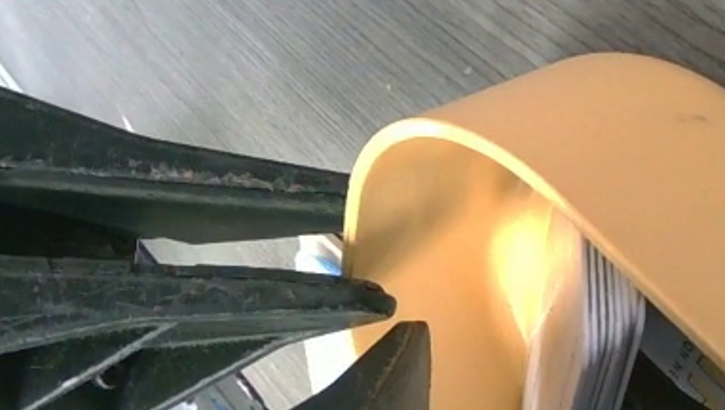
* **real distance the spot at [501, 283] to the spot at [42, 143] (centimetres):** 8.6
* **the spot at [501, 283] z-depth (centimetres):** 16.5
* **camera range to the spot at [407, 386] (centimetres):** 11.6
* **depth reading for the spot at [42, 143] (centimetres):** 14.7
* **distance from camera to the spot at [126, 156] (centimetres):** 14.7
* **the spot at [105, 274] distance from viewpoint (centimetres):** 14.4
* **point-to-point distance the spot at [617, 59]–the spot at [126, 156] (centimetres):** 8.2
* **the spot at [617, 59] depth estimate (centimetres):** 11.9
